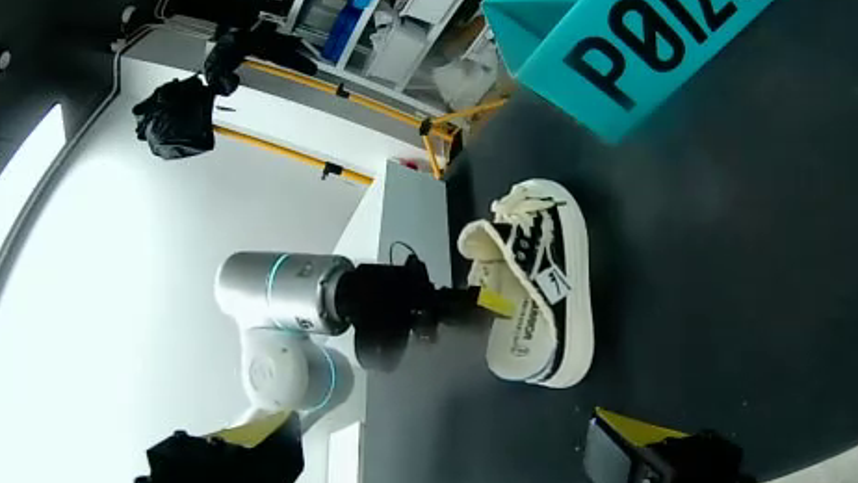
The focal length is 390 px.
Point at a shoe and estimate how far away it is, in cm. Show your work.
Position in the image: (528, 255)
Edge pixels: (486, 288), (588, 281)
Size in the image = sqrt((588 - 486)^2 + (288 - 281)^2) = 102 px
Real size ≈ 10.9 cm
Depth = focal length * real size / size in the image = 390 * 10.9 / 102 = 41.7 cm
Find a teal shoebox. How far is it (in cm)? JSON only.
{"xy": [585, 41], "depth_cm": 30.2}
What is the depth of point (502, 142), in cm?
65.5
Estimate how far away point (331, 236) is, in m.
2.092
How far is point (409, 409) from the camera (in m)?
0.699
